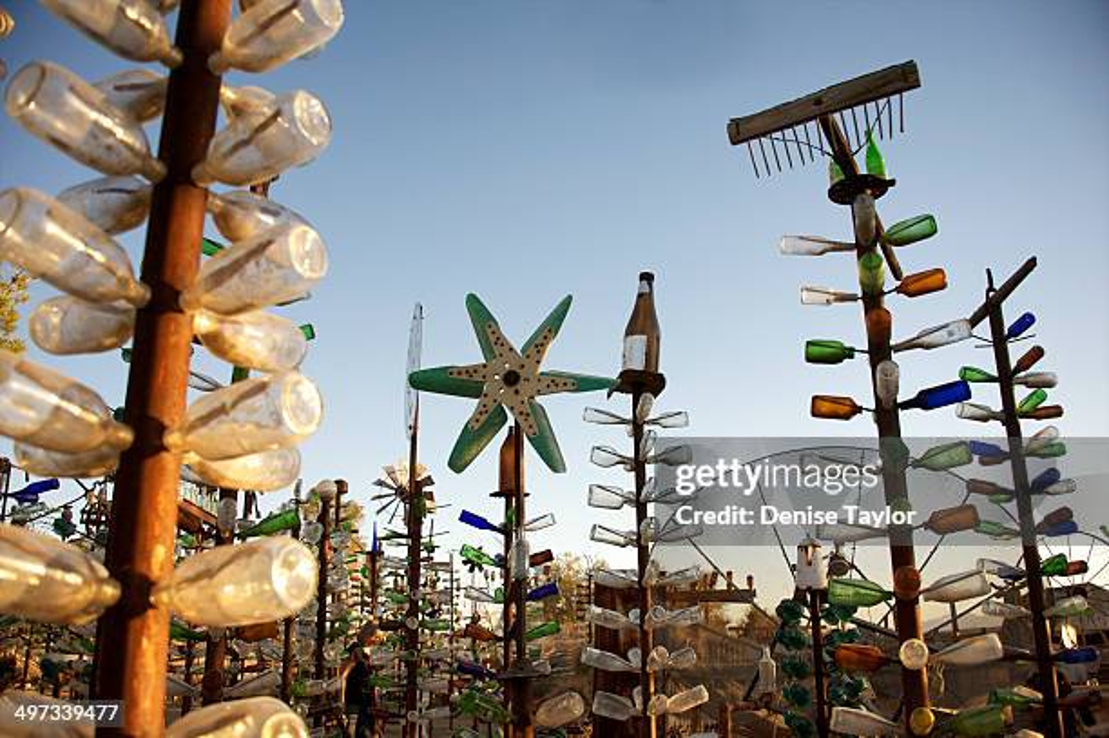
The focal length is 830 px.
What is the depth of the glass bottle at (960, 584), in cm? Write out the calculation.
Edges: (921, 596), (988, 580)
Physical size: about 32.9 cm
Apparent size = sqrt((988 - 921)^2 + (596 - 580)^2) = 69 px
Depth = focal length * physical size / apparent size = 830 * 32.9 / 69 = 395.8 cm
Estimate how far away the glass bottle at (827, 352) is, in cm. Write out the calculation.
Edges: (803, 351), (855, 353)
Physical size: about 28.3 cm
Apparent size = sqrt((855 - 803)^2 + (353 - 351)^2) = 52 px
Depth = focal length * physical size / apparent size = 830 * 28.3 / 52 = 451.7 cm
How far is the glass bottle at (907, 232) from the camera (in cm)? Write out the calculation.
Edges: (883, 240), (937, 223)
Physical size: about 31.3 cm
Apparent size = sqrt((937 - 883)^2 + (240 - 223)^2) = 57 px
Depth = focal length * physical size / apparent size = 830 * 31.3 / 57 = 455.8 cm
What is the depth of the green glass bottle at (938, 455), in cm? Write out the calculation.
Edges: (911, 466), (971, 450)
Physical size: about 31.2 cm
Apparent size = sqrt((971 - 911)^2 + (466 - 450)^2) = 62 px
Depth = focal length * physical size / apparent size = 830 * 31.2 / 62 = 417.7 cm
